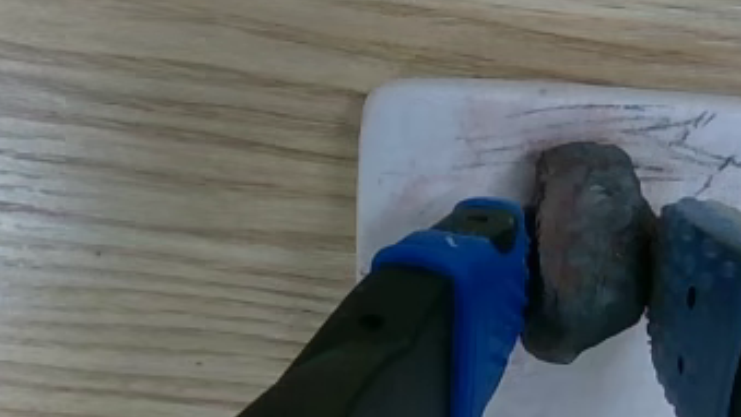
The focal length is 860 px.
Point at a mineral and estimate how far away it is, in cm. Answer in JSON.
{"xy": [584, 234], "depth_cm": 13.1}
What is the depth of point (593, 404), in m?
0.132
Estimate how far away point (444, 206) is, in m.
0.123
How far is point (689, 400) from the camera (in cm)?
12.7
